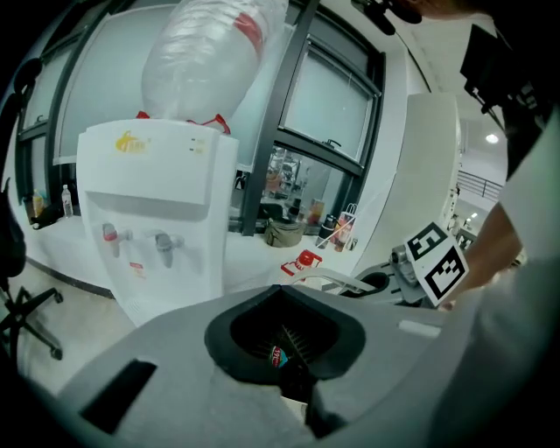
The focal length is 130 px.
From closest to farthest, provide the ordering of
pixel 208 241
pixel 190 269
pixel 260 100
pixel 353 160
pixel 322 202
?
pixel 208 241 → pixel 190 269 → pixel 260 100 → pixel 353 160 → pixel 322 202

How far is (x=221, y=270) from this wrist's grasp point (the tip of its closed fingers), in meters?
0.162

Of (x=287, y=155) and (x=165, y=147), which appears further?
(x=287, y=155)

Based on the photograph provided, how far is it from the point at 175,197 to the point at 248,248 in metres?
0.621

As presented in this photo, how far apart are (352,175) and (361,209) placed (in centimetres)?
34.5

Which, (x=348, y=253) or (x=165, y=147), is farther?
(x=348, y=253)

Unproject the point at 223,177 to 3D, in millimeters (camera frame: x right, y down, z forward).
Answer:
(-76, -59, 163)

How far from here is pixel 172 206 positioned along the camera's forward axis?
17.4 centimetres

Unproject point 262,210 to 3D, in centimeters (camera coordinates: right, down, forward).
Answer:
(-14.9, -9.0, 111.1)

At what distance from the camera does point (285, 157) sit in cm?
95.3

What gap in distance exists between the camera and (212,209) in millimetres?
176

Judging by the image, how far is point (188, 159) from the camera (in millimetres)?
139

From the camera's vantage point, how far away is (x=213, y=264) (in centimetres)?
20.7

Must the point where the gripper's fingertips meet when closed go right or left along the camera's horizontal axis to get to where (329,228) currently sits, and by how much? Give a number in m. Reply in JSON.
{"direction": "right", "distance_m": 0.332}

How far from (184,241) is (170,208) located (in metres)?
0.063

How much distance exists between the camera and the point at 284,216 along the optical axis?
1249 mm

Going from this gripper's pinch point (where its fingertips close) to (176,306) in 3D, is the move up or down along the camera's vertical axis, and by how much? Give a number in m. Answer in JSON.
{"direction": "down", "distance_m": 0.166}

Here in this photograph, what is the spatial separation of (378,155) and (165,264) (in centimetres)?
145.9

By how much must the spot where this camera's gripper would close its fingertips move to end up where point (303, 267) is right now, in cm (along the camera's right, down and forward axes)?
(8.7, 14.0, 41.7)

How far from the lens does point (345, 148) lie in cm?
96.5

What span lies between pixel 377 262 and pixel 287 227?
0.817 meters

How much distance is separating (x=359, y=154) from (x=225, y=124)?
3.994 feet

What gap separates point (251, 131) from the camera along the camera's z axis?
69.1cm

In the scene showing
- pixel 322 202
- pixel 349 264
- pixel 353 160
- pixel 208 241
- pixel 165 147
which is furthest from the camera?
pixel 322 202

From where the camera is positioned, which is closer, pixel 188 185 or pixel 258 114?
pixel 188 185

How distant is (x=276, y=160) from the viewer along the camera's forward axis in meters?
0.938

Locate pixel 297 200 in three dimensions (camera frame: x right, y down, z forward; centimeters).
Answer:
(15.9, -19.4, 124.8)
